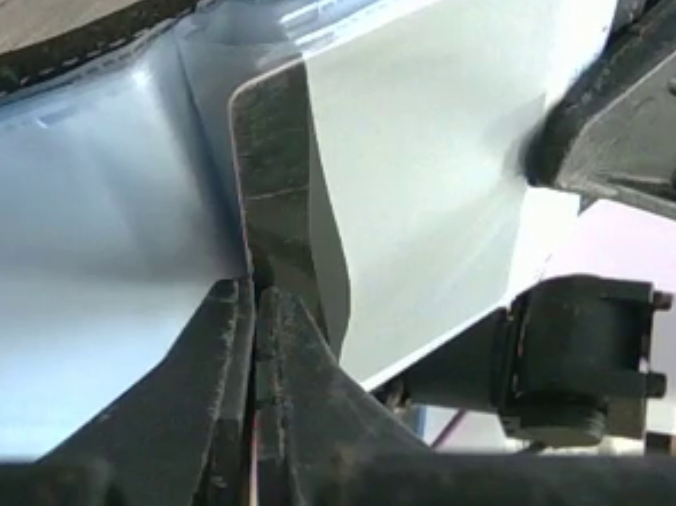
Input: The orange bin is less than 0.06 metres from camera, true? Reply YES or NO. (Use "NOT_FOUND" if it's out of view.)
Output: NOT_FOUND
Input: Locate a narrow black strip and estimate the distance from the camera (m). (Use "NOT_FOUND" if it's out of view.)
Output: 292,195, 0.135 metres
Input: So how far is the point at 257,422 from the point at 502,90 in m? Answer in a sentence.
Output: Between the point at 257,422 and the point at 502,90, the distance is 0.078 metres.
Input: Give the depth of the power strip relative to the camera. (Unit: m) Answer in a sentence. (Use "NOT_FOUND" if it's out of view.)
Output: NOT_FOUND
